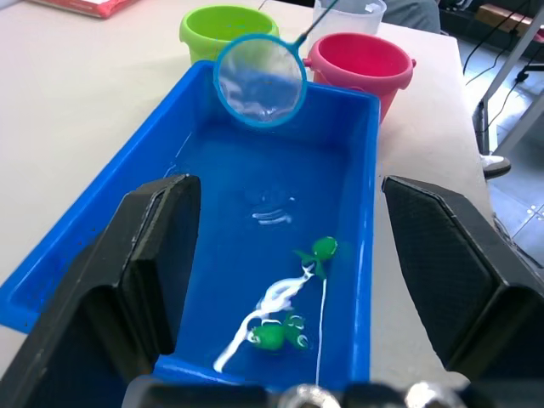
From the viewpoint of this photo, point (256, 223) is 28.7 cm away.
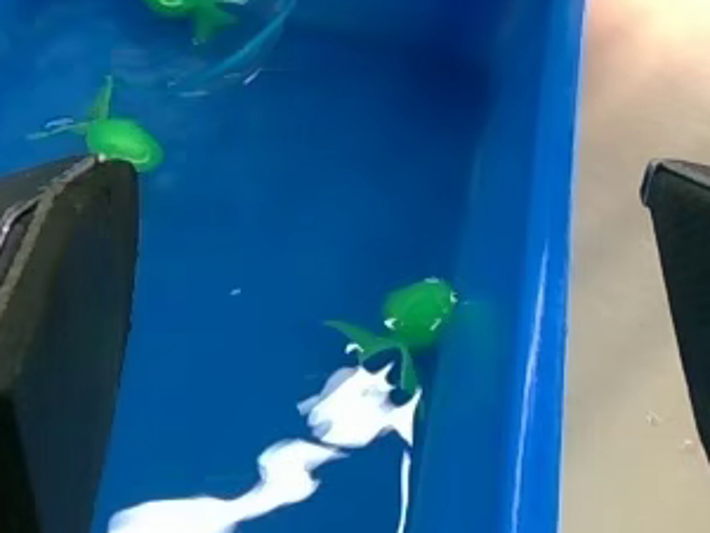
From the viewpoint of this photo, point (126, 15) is 30.6 cm away.
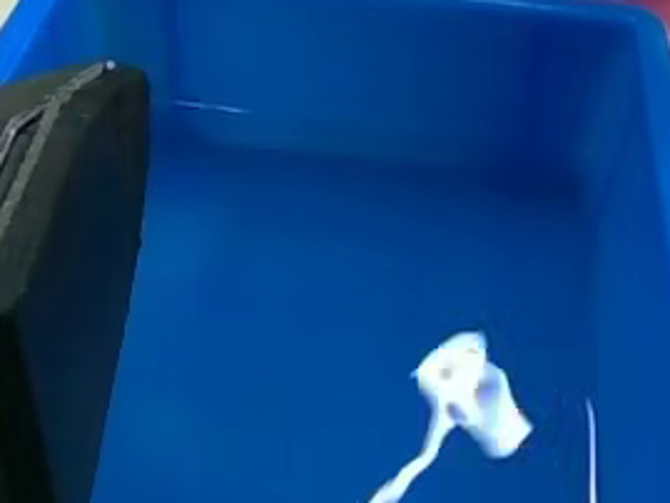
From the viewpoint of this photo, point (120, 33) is 31.4 cm away.
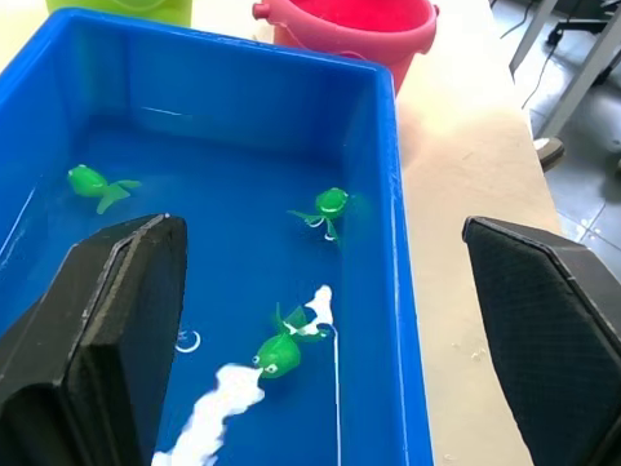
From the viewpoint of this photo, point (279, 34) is 30.6 cm away.
